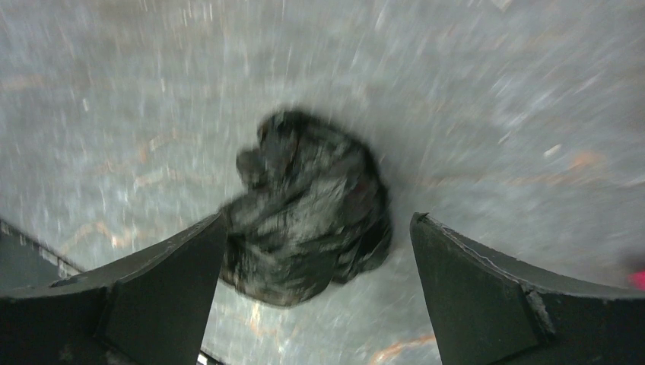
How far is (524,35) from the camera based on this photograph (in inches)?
9.98

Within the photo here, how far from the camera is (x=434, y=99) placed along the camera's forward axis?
0.27m

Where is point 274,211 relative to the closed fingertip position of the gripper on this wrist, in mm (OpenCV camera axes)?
(-30, 2, 71)

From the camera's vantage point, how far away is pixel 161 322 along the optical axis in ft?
0.29

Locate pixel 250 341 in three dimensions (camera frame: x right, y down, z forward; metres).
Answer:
(-0.061, 0.137, 0.284)

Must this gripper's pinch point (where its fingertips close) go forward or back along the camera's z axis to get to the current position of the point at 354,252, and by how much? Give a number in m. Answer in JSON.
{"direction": "forward", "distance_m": 0.092}

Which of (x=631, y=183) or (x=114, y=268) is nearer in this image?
(x=114, y=268)

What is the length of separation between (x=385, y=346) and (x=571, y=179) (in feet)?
0.60

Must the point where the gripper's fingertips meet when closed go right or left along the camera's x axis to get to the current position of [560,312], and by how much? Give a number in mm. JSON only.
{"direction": "right", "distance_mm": 44}

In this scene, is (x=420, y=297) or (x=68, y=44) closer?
(x=420, y=297)

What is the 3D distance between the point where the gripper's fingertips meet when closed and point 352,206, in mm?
65

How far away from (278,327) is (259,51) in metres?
0.25

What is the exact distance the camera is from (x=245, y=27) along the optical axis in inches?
12.76

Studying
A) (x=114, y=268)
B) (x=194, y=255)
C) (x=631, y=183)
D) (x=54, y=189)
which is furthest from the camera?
(x=54, y=189)

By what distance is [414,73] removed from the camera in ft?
0.90

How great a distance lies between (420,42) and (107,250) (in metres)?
0.36

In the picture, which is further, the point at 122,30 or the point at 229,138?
the point at 122,30

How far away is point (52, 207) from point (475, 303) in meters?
0.44

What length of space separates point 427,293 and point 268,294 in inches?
5.74

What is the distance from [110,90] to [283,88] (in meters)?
0.21

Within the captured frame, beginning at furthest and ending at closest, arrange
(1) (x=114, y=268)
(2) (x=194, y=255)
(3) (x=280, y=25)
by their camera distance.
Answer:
1. (3) (x=280, y=25)
2. (2) (x=194, y=255)
3. (1) (x=114, y=268)

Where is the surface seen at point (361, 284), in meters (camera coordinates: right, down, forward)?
(0.033, 0.081, 0.264)

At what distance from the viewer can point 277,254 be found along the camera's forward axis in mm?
224

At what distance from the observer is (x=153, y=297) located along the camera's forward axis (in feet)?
0.28

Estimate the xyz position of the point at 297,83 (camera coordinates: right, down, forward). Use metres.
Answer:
(-0.022, -0.092, 0.301)

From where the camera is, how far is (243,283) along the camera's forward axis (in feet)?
0.81

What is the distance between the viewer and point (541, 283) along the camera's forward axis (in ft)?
0.23
